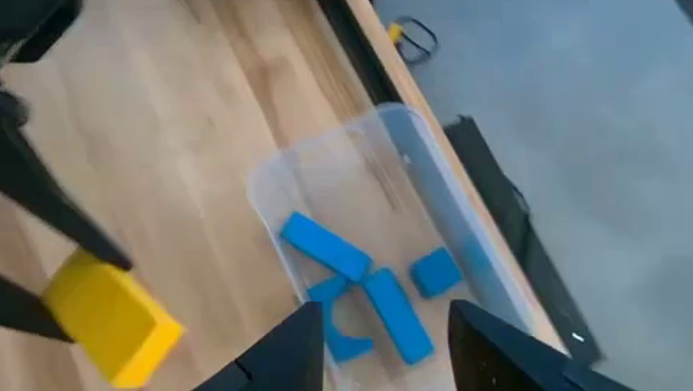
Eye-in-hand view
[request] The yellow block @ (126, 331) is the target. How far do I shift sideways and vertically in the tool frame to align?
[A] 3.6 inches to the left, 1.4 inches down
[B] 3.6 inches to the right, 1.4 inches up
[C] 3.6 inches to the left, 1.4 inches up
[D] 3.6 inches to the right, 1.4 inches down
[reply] [A] 3.6 inches to the left, 1.4 inches down
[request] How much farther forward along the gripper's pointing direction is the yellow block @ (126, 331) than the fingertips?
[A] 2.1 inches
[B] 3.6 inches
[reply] [A] 2.1 inches
